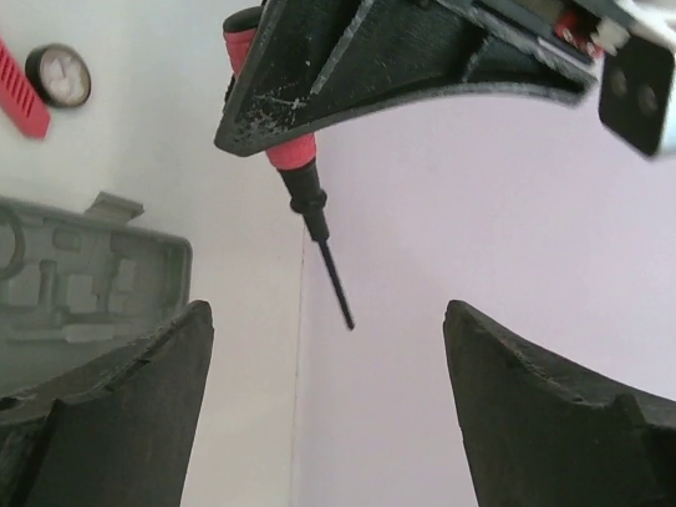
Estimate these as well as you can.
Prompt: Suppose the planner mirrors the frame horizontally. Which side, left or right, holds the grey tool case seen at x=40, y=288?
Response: right

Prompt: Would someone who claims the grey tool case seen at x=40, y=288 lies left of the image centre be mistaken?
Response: no

